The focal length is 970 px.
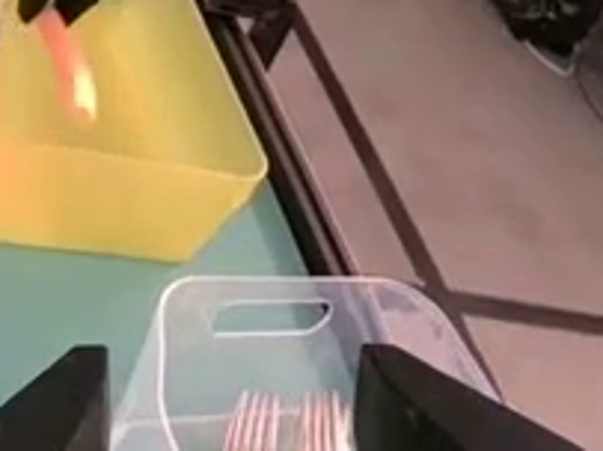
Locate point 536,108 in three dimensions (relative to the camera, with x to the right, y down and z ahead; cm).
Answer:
(73.9, -37.8, 325.1)

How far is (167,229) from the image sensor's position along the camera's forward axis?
45.5 cm

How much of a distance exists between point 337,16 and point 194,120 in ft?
8.594

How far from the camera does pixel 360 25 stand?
3.111m

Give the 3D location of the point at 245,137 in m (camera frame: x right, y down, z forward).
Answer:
(-0.029, -0.043, 0.479)

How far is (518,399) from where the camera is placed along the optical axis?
2.043 meters

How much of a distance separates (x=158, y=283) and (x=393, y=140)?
2194mm

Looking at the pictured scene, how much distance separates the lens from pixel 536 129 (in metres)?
3.127

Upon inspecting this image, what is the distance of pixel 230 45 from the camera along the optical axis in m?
0.656

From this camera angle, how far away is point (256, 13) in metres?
0.692

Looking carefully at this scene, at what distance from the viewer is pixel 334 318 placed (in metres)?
0.417

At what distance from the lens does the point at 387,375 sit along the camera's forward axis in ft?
0.340

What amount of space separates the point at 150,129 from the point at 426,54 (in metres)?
2.702

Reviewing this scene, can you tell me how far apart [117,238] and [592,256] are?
93.10 inches

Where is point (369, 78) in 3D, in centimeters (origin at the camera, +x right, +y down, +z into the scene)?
(18.5, -42.4, 284.4)

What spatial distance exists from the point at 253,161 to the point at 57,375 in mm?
377

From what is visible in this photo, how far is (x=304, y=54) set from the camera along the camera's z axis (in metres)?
2.773
